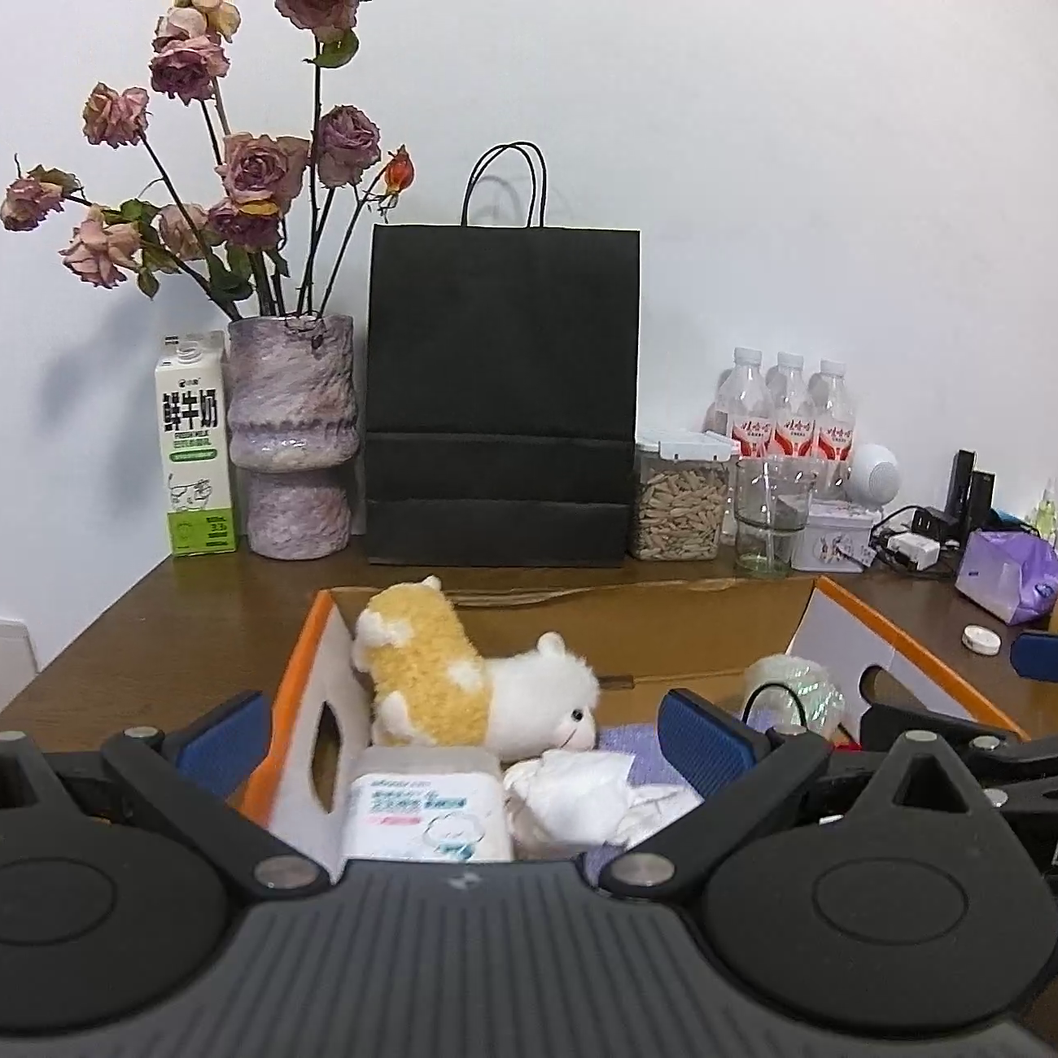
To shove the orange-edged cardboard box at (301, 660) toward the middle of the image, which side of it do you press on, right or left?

left

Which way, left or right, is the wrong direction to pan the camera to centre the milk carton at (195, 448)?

right

